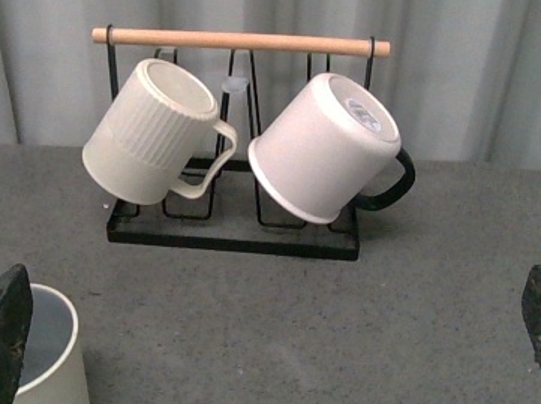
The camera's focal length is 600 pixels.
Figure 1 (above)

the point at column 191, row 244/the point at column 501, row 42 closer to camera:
The point at column 191, row 244
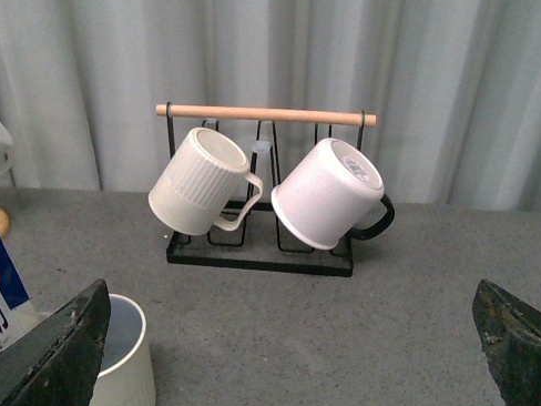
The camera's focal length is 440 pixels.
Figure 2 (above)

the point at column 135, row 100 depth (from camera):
60.9 centimetres
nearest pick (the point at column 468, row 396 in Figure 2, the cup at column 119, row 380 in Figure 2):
The cup at column 119, row 380 in Figure 2
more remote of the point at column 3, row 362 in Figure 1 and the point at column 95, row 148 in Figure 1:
The point at column 95, row 148 in Figure 1
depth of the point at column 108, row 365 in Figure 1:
42.8 centimetres
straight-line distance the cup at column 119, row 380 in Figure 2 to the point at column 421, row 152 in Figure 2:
52.1 centimetres
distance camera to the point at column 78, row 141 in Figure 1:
67.8 centimetres
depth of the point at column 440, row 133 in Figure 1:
68.8 centimetres
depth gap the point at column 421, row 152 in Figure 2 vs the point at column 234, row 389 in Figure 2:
26.2 centimetres
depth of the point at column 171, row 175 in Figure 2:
47.0 centimetres
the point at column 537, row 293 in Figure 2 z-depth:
51.8 centimetres
